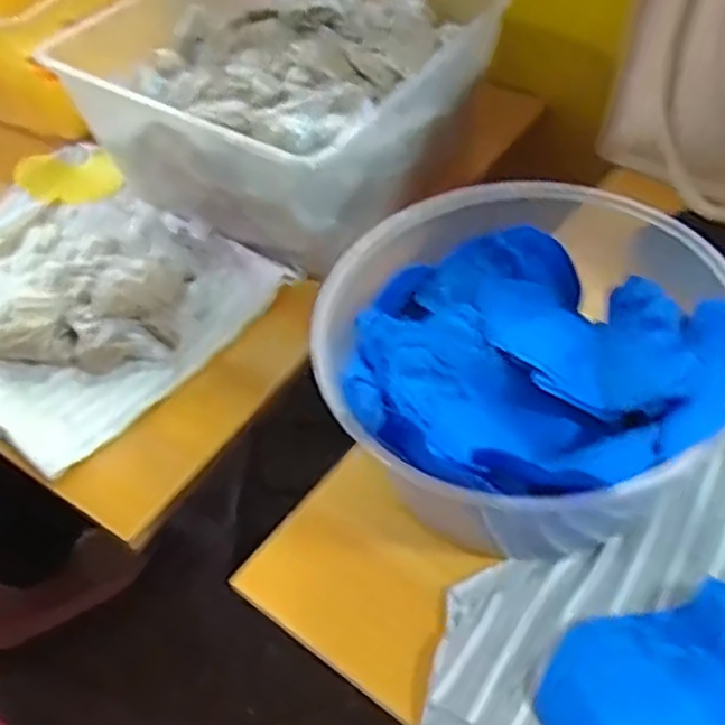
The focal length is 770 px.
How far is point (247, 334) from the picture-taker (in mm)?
631

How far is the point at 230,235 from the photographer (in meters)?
0.686

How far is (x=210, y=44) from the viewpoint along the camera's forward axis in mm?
763

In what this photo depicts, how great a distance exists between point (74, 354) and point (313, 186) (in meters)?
0.230

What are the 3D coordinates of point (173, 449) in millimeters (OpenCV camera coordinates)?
(-147, 68, 612)

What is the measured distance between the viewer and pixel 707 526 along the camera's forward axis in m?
0.422

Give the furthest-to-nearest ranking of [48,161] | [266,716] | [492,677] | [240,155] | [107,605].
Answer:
[107,605] > [266,716] > [48,161] > [240,155] > [492,677]

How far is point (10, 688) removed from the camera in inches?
38.92

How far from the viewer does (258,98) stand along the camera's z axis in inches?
26.33

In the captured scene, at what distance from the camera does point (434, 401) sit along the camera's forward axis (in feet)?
1.421

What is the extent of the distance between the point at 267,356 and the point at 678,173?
1.123 ft

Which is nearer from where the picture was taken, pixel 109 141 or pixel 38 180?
pixel 109 141

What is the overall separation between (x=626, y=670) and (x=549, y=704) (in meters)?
0.042

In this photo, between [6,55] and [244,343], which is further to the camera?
[6,55]

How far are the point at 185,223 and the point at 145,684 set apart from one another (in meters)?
0.585

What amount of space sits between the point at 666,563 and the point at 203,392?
0.363 meters

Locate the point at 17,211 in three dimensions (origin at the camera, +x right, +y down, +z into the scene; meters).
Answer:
(-0.332, -0.146, 0.769)

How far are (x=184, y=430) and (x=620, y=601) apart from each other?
1.161ft

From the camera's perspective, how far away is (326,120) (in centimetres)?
65.2

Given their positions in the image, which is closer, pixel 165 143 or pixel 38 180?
pixel 165 143

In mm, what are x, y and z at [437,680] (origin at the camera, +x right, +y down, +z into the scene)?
(37, 156, 375)

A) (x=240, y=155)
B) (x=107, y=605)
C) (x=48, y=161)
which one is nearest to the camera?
(x=240, y=155)

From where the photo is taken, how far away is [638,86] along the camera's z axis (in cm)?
57.6
